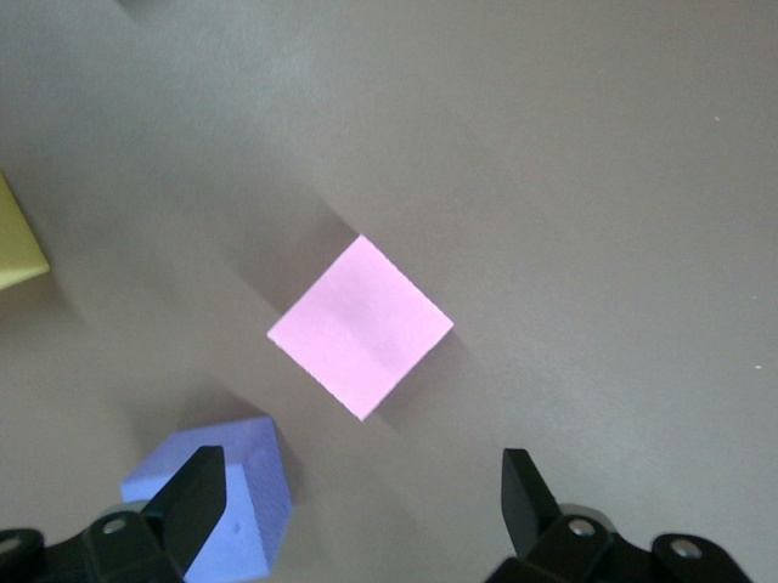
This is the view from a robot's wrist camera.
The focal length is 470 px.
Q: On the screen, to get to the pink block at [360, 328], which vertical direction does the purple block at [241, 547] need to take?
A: up
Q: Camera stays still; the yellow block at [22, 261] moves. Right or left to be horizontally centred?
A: right
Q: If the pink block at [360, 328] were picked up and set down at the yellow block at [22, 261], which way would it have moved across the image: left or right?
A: left
